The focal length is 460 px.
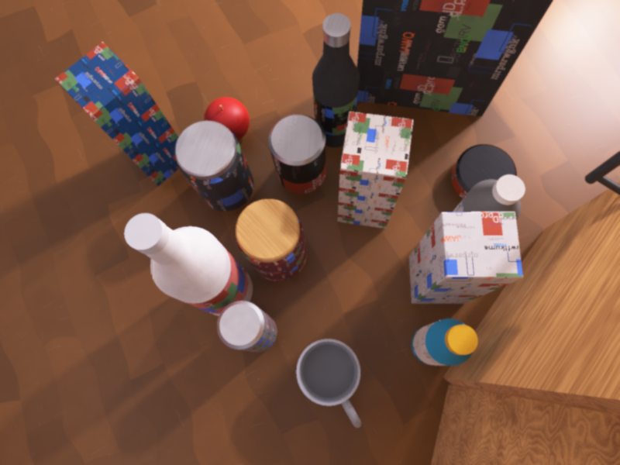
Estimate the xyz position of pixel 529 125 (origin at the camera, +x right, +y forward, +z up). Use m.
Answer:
(0.336, 0.703, 0.164)

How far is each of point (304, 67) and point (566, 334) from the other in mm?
565

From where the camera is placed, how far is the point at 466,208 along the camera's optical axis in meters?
0.548

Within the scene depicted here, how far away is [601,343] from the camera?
0.292m

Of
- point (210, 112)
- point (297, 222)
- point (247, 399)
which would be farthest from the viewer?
point (210, 112)

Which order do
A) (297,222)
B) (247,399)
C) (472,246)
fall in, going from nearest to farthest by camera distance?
(472,246) < (297,222) < (247,399)

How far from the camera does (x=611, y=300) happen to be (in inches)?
12.54

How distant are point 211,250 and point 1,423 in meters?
0.426

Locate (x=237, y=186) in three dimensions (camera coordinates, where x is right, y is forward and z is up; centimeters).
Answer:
(-9.8, 62.0, 6.2)

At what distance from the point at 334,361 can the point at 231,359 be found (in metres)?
0.140

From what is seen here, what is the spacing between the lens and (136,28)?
783mm

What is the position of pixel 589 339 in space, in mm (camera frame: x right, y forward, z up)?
(188, 309, -72)

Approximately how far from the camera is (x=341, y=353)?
0.619 m

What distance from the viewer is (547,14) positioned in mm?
756

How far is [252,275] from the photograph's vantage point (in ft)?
2.156

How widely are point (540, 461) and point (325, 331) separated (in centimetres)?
34.5

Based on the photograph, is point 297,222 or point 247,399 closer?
point 297,222

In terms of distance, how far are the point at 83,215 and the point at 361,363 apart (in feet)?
1.523

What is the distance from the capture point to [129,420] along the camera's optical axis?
61.1 cm

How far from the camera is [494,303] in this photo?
62.4 centimetres

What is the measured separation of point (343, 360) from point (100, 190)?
1.458 feet

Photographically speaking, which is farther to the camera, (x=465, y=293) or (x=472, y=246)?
(x=465, y=293)
